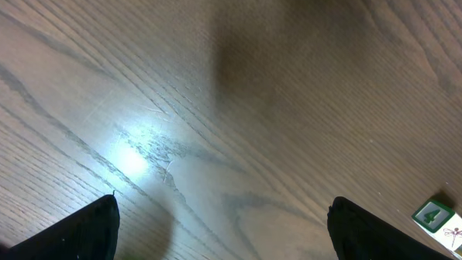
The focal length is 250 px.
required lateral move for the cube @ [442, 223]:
Right
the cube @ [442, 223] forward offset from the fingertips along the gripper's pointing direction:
0.102 meters
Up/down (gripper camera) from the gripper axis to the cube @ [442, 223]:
Down
